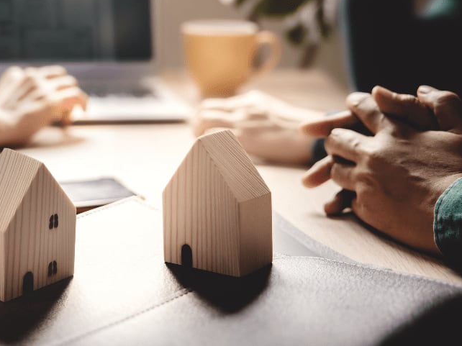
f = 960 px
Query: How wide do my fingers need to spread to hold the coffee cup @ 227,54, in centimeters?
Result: 8.6 cm wide.
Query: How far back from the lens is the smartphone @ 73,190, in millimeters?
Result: 784 mm from the camera.
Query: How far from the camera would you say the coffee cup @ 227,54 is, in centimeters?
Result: 108.1 cm or so.
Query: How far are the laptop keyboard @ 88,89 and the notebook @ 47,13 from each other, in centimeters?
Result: About 11.1 cm, straight-line.
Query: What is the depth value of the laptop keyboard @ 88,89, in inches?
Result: It's about 43.6 in away.
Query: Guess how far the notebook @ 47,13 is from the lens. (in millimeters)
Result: Looks like 1146 mm.
